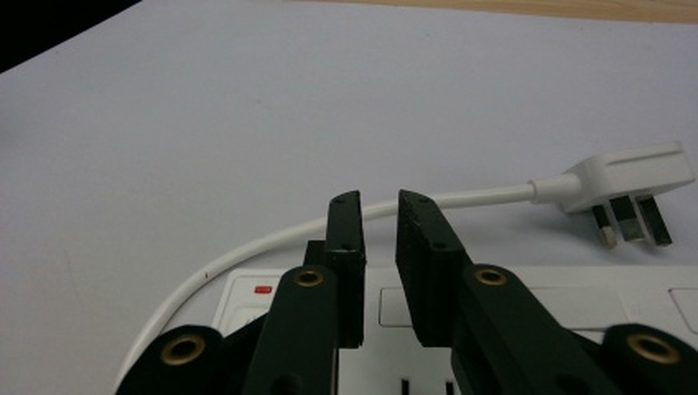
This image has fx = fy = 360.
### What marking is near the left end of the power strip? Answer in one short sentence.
There is a small red rectangle on it.

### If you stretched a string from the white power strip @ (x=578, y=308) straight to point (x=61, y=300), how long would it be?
22.8 centimeters.

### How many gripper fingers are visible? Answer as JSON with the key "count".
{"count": 2}

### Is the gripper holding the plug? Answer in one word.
No

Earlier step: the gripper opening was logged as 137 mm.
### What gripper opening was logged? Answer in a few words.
137 mm

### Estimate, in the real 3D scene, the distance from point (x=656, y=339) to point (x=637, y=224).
9.8 centimeters.

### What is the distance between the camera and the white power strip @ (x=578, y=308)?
10.9 centimeters.

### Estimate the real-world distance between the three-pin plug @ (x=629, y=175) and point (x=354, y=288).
11.8 centimeters.

